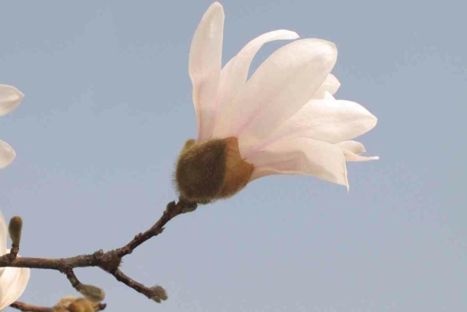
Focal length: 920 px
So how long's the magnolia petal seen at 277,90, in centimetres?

Somewhere around 4.5 centimetres.

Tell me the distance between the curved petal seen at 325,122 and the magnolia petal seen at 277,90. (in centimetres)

It comes to 1.8 centimetres.

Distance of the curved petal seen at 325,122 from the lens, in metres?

About 0.290 metres.

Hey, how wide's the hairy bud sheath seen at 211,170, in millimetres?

I'd estimate 19 millimetres.

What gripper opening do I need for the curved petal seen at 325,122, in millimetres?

Roughly 15 millimetres.

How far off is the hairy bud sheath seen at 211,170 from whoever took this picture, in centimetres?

Close to 30.1 centimetres.

